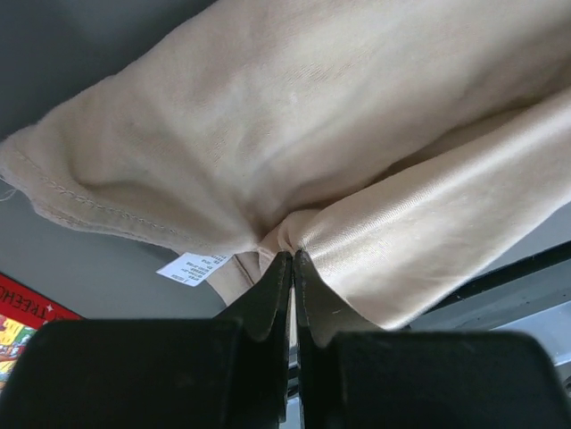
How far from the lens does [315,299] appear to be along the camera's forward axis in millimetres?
91

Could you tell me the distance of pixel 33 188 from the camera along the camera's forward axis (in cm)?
9.9

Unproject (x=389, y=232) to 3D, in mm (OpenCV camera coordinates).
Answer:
(45, 8, 156)

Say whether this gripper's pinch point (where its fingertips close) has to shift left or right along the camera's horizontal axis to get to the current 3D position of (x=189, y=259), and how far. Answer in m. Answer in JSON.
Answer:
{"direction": "left", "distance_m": 0.050}

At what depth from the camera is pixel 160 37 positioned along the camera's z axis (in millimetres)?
109

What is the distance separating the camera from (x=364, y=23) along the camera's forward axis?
0.356ft

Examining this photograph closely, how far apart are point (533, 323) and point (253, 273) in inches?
16.88

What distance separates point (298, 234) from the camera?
0.15 m

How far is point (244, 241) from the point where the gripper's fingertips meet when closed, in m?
0.02

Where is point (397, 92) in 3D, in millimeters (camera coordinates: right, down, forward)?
(42, -48, 137)

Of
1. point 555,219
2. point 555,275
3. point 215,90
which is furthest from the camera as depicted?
point 555,275

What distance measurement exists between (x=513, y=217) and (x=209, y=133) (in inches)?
5.61

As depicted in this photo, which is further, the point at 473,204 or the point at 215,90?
the point at 473,204

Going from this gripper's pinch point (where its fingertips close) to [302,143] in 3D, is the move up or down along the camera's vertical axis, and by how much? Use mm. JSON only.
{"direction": "up", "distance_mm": 47}

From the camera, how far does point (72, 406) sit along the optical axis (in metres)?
0.03

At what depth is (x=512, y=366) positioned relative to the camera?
0.03 meters

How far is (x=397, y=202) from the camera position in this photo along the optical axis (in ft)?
0.47

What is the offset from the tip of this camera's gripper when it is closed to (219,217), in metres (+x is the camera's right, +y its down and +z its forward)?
(-0.028, -0.018, -0.015)

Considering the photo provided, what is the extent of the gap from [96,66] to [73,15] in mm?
15

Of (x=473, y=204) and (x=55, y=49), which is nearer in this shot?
(x=55, y=49)

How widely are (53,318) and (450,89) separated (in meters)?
0.23

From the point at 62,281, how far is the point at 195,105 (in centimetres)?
13.8

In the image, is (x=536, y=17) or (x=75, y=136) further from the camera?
(x=536, y=17)

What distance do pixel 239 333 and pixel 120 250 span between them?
16.1 cm

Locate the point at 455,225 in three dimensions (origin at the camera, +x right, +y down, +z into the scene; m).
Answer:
(0.077, 0.005, 0.162)

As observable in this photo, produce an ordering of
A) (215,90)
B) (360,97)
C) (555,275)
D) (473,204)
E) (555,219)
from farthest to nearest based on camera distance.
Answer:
(555,275) > (555,219) > (473,204) > (360,97) > (215,90)

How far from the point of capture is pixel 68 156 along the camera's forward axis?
0.10m
